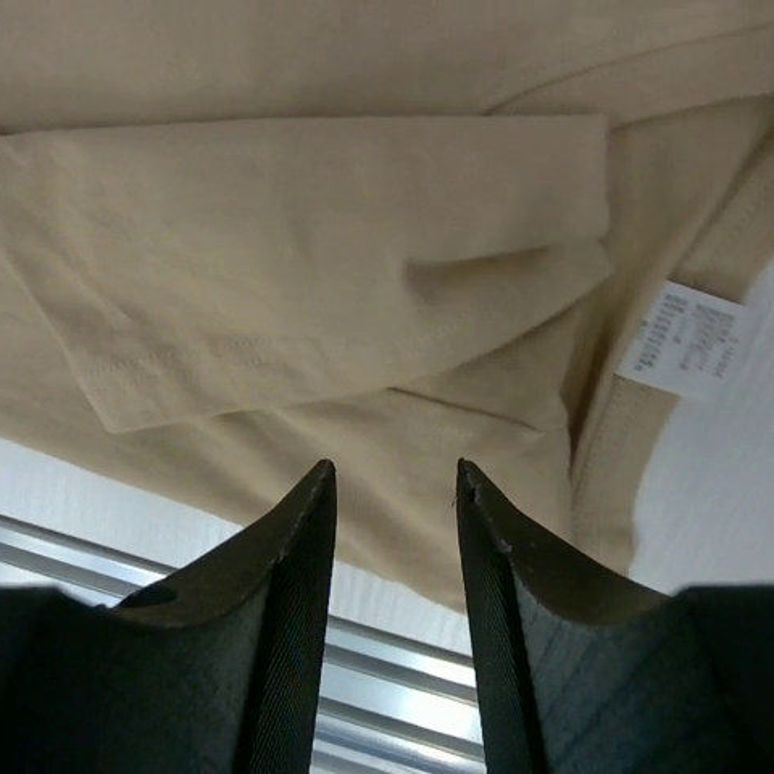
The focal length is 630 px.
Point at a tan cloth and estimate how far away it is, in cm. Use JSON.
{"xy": [216, 245], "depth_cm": 19.7}
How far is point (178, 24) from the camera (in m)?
0.180
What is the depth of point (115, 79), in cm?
18.7
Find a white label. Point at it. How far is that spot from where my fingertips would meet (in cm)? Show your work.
Where the fingertips would meet: pixel (393, 476), depth ≈ 14.9 cm
White label: pixel (692, 339), depth ≈ 18.8 cm
Ahead = object depth − fingertip depth = 18.8 − 14.9 = 3.9 cm
Right of the fingertips ≈ 8.9 cm
Down from the fingertips ≈ -3.5 cm
Distance = √(ahead² + right² + down²) = √(3.9² + 8.9² + (-3.5)²) = 10.3 cm
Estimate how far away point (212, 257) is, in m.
0.199
